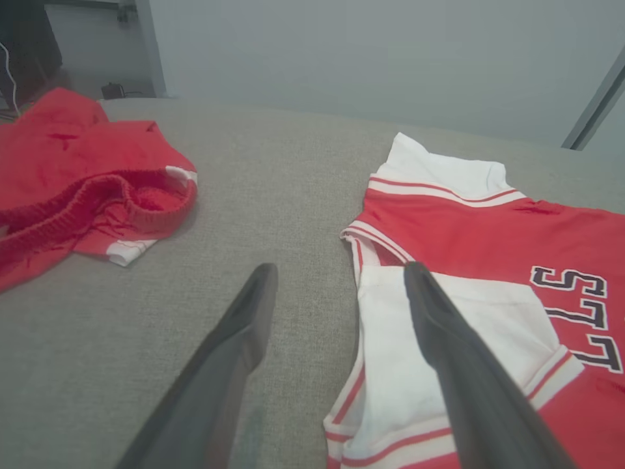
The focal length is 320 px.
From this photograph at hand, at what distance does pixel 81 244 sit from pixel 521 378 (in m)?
0.303

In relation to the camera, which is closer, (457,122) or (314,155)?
(314,155)

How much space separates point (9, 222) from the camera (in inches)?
8.34

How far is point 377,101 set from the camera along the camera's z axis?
74.2 cm

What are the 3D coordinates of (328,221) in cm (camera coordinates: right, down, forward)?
(1.4, -1.1, 27.1)

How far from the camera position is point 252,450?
0.161 meters

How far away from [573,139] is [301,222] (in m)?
0.860

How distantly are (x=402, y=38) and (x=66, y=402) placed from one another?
75.2cm

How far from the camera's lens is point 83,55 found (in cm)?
175.7

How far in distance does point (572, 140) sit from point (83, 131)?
0.989 meters

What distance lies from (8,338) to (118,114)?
1.001 feet

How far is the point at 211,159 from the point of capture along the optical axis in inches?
12.94

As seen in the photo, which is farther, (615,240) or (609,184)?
(609,184)

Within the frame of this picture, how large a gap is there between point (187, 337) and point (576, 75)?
2.964 feet

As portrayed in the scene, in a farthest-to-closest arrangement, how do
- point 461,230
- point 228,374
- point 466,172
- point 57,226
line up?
point 466,172 > point 461,230 > point 57,226 > point 228,374

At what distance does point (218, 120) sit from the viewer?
399 millimetres

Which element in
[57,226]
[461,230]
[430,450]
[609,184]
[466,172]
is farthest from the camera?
[609,184]

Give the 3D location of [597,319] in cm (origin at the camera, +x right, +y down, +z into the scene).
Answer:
(21.3, 6.3, 21.1)

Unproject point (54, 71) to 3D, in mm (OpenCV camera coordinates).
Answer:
(-1114, -706, 1469)

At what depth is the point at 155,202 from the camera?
9.94 inches

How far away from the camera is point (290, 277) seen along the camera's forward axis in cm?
22.8

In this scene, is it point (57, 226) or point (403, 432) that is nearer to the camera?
point (403, 432)

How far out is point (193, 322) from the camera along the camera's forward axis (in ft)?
0.665
